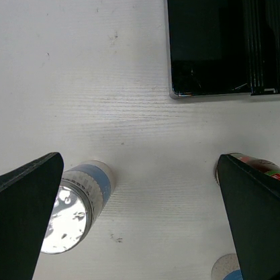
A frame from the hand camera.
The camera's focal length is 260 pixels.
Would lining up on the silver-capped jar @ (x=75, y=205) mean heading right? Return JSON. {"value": false}
